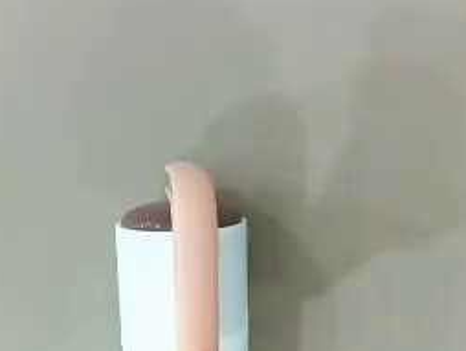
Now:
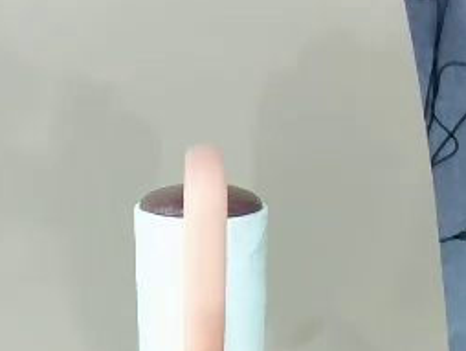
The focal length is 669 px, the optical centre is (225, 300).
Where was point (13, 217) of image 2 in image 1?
[110, 248]
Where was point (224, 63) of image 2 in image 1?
[402, 16]
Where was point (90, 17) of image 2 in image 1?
out of view
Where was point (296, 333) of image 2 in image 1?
out of view
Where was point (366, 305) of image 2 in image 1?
out of view
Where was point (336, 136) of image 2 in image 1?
out of view
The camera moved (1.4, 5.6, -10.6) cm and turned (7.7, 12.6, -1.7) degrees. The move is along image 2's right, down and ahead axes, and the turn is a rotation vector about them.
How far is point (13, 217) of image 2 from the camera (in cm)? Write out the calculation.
Same point in image 1: (110, 248)
Lens distortion: too large to triangulate
Estimated depth ≈ 35.2 cm
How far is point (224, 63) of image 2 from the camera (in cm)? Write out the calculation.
Same point in image 1: (402, 16)
Lens distortion: too large to triangulate
Estimated depth ≈ 32.5 cm
